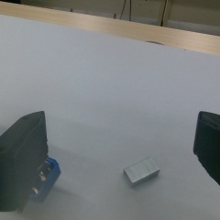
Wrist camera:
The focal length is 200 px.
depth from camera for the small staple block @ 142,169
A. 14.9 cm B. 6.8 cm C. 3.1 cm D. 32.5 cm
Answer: A.
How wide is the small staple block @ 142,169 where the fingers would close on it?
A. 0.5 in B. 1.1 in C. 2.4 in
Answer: A.
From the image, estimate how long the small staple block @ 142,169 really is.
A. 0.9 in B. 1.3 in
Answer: A.
